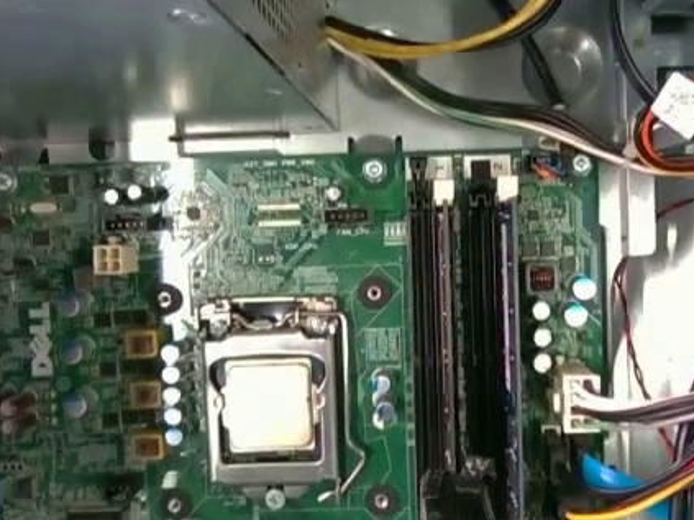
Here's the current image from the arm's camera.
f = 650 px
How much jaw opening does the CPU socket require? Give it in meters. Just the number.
0.046
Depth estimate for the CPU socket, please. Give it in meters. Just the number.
0.229
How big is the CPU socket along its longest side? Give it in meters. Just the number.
0.066
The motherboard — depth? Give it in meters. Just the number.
0.233
